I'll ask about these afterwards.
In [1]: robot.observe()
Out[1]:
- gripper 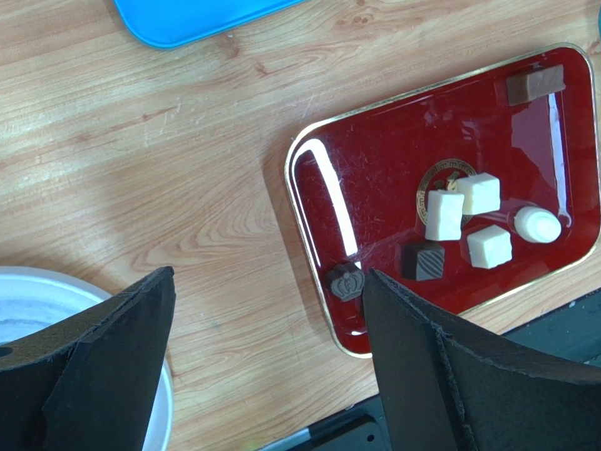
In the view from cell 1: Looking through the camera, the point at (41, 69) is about 21.2 cm away.
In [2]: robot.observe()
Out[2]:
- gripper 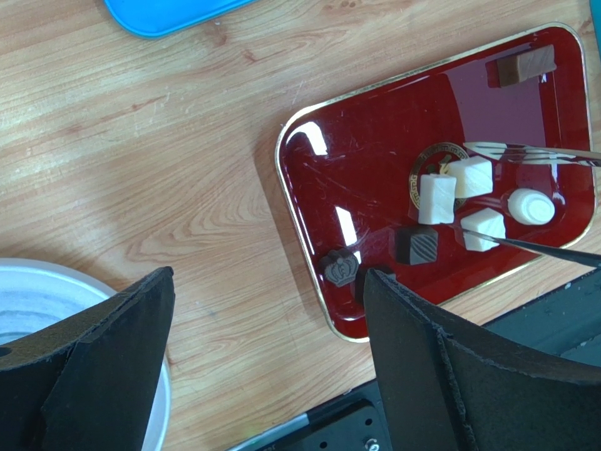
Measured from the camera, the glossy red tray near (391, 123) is 28.6 cm away.
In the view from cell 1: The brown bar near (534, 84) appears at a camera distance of 29.4 cm.
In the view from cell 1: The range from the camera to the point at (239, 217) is 26.4 cm.
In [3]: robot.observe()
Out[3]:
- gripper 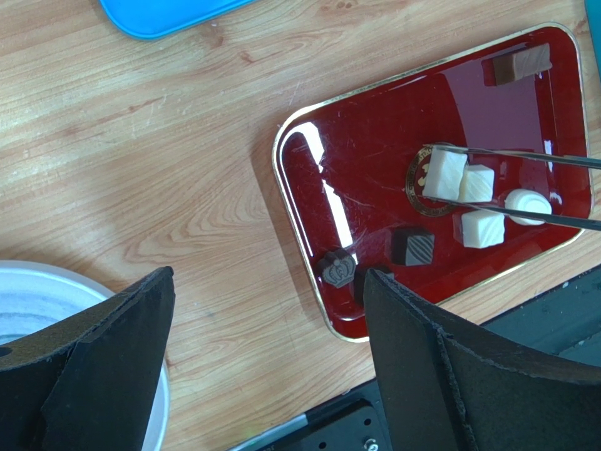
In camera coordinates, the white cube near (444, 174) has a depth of 29.4 cm.
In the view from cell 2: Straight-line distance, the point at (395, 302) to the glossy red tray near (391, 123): 19.9 cm.
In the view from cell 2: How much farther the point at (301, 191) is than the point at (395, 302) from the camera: 16.3 cm.
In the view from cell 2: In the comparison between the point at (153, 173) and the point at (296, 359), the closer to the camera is the point at (153, 173).
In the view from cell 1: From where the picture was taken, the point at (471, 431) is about 7.1 cm away.
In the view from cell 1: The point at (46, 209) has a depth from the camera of 22.6 cm.
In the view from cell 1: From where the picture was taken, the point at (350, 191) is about 28.2 cm away.
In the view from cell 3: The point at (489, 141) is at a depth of 31.6 cm.
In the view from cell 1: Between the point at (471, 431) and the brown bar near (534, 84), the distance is 29.2 cm.
